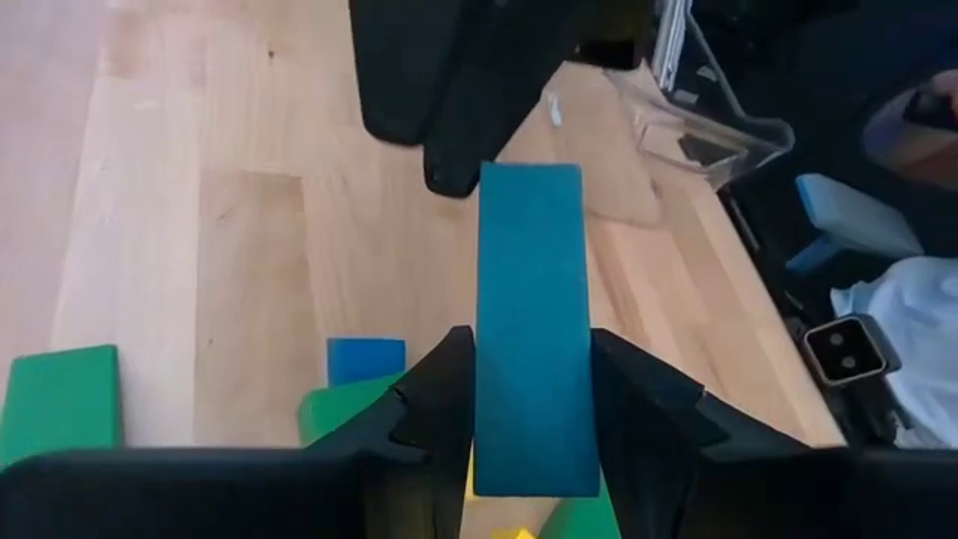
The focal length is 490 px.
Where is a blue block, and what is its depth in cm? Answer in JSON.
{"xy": [536, 455], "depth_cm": 9.1}
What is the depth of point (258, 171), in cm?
25.2
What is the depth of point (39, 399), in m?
0.159
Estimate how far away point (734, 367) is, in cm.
34.4
